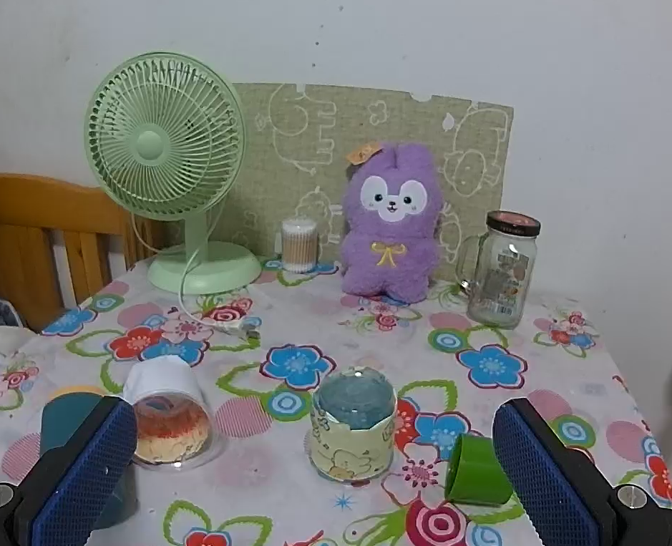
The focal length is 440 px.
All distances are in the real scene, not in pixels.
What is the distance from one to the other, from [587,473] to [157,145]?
51.8 cm

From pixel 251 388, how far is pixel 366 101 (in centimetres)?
44.8

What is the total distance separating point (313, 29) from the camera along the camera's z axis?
600 mm

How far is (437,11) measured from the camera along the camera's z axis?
55.8 centimetres

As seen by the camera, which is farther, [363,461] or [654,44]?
[654,44]

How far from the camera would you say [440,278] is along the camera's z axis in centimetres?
69.9

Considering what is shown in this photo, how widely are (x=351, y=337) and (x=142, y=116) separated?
0.369 meters

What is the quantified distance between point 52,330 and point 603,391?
26.42 inches

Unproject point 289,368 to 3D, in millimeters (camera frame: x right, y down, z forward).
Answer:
(-48, 100, 454)

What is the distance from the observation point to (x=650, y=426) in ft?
2.381

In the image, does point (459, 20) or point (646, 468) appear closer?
point (646, 468)

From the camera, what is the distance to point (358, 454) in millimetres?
296

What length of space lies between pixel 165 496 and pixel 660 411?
3.056 ft

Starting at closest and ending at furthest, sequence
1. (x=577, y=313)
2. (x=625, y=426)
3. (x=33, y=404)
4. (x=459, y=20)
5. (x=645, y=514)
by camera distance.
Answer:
(x=645, y=514)
(x=33, y=404)
(x=625, y=426)
(x=459, y=20)
(x=577, y=313)

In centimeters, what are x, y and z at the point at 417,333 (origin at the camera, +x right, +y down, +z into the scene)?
(10.1, 7.5, 53.7)

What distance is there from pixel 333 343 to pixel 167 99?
351 mm

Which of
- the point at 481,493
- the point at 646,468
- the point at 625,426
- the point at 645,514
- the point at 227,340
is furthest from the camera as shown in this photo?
the point at 227,340

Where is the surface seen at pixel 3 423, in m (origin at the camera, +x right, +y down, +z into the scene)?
(-0.314, 0.144, 0.313)

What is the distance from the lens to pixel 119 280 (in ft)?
2.022

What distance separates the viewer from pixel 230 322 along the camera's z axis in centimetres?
53.2

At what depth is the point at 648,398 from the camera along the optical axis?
70.8 centimetres

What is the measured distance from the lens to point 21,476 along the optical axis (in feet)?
0.860

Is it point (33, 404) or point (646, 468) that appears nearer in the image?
point (646, 468)
